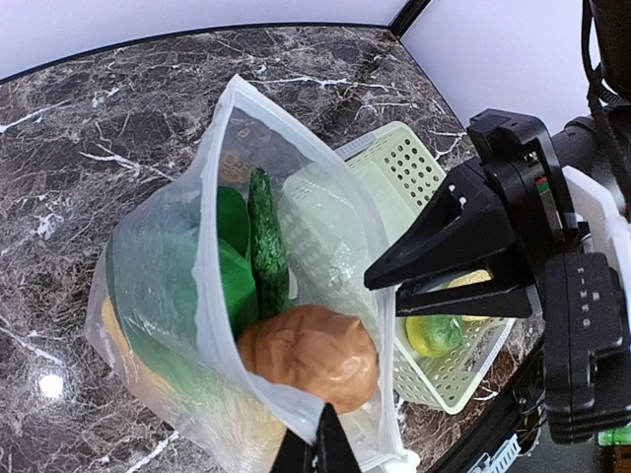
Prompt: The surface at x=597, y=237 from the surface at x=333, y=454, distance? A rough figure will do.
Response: Roughly 14 cm in a straight line.

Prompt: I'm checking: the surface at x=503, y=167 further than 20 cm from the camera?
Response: no

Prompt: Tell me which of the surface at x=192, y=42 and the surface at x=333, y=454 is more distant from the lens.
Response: The surface at x=192, y=42 is deeper.

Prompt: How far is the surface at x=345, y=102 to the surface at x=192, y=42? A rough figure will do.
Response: About 25 cm, straight-line.

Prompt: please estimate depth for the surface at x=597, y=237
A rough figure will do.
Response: The camera is 11 cm from the surface at x=597, y=237.

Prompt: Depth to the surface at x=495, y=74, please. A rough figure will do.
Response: It's about 56 cm away.

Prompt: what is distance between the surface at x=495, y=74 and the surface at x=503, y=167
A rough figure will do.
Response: Somewhere around 63 cm.

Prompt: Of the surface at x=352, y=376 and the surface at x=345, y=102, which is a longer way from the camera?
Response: The surface at x=345, y=102.

